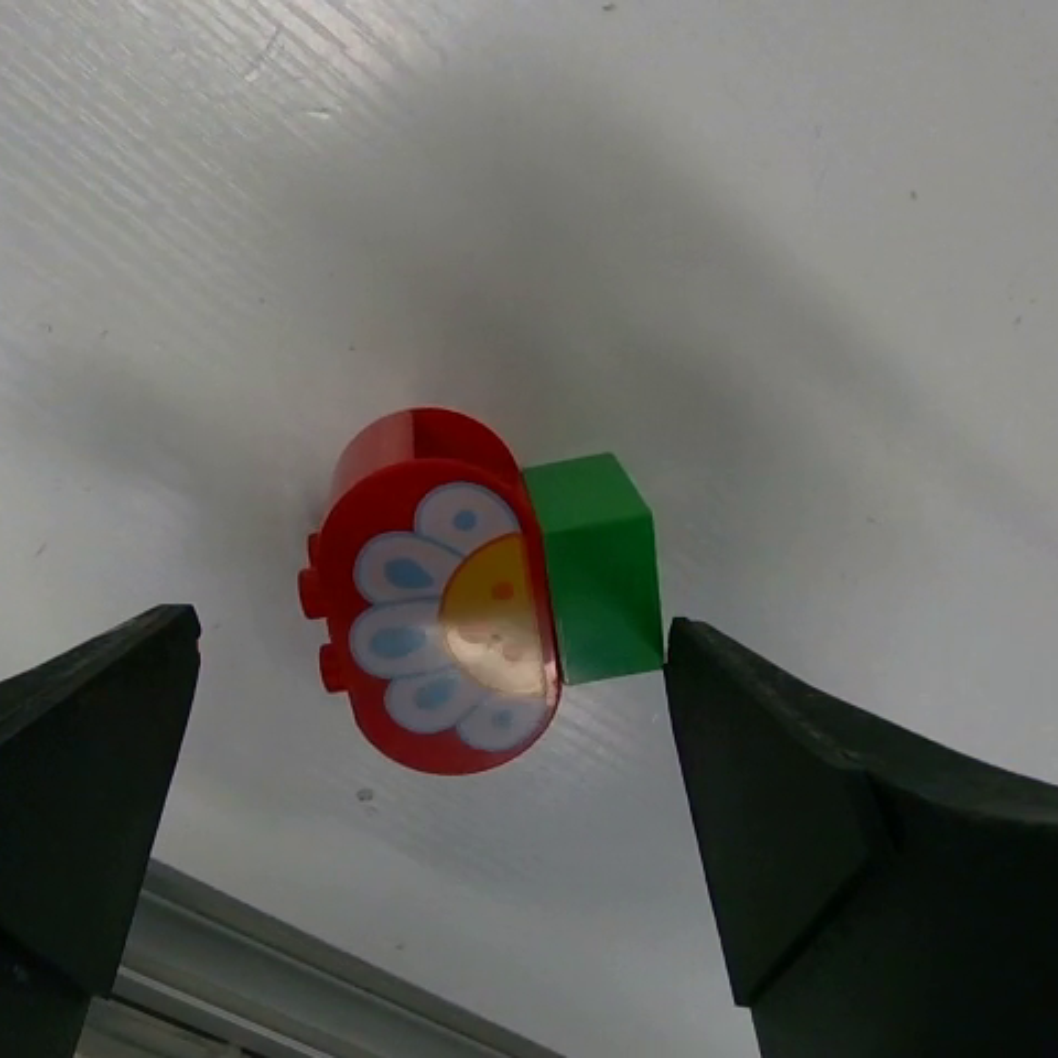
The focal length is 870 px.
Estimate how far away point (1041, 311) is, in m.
0.164
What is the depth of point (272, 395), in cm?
16.3
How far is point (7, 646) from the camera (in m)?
0.182
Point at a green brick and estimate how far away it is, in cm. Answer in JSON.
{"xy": [598, 569], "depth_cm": 14.6}
